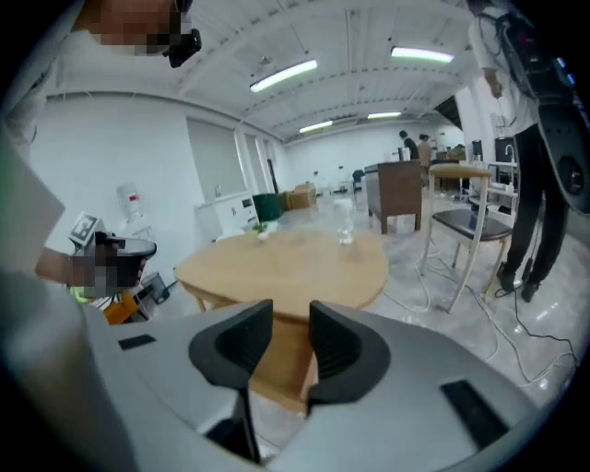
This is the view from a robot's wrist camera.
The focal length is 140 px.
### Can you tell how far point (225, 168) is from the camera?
Estimated at 111.3 in.

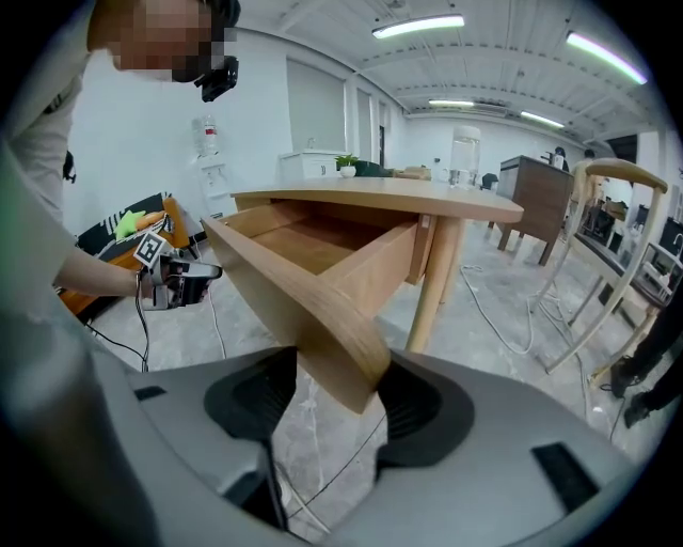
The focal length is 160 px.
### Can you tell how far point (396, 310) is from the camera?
Estimated at 23.5 in.

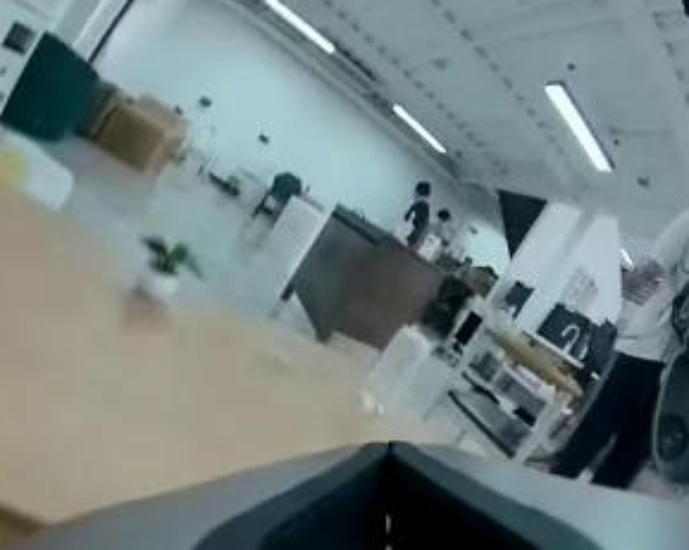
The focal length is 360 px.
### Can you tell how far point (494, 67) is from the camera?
Estimated at 131.2 in.

